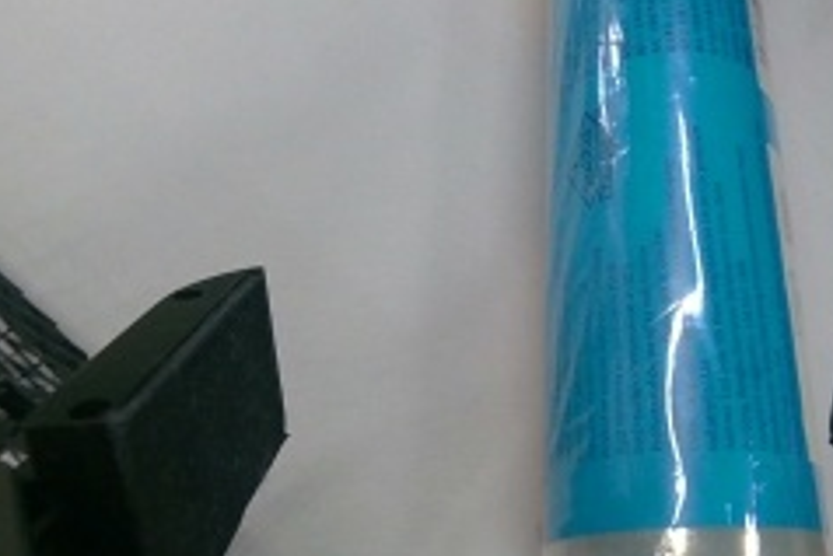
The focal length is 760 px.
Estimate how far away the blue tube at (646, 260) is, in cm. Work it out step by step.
Physical span ≈ 5.1 cm
Opposite edges: (551, 260), (782, 260)
Span in the image = 782 - 551 = 231 px
Distance from the camera = focal length · physical span / span in the image = 760 · 5.1 / 231 = 16.8 cm
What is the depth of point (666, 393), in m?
0.151
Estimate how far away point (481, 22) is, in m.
0.247
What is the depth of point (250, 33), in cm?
24.3
